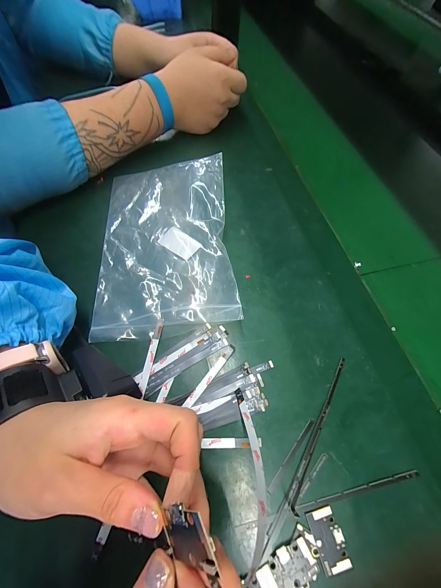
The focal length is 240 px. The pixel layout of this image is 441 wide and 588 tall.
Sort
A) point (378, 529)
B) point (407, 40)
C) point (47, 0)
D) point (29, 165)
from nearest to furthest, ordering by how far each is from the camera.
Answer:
point (378, 529)
point (29, 165)
point (47, 0)
point (407, 40)

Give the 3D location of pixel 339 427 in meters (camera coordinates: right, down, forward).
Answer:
(0.107, 0.119, 0.211)

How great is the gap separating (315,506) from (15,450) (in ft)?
0.698

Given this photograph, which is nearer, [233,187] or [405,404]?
[405,404]

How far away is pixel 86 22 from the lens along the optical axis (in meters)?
0.489

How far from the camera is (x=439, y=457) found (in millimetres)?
201

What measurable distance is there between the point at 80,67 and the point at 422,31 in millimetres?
1298

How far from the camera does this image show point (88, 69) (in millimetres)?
532

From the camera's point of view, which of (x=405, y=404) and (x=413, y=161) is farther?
(x=413, y=161)

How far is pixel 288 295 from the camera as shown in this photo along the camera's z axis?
26.2 centimetres

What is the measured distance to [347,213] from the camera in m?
0.340

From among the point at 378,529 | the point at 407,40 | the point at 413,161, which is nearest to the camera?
the point at 378,529

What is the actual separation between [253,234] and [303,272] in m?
0.078

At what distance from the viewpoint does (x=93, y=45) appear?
19.68 inches

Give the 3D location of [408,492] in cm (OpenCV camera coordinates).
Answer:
(15.3, 16.2, 19.2)

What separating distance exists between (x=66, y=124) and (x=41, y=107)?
0.031m

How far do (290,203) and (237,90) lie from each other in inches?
8.39

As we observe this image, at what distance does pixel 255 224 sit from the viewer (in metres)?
0.302

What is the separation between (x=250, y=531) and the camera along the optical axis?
0.599ft

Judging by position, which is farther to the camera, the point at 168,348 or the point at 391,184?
the point at 391,184

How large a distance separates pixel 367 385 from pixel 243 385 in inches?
4.65

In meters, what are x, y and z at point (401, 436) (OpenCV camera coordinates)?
(0.159, 0.126, 0.207)

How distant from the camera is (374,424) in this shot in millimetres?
212
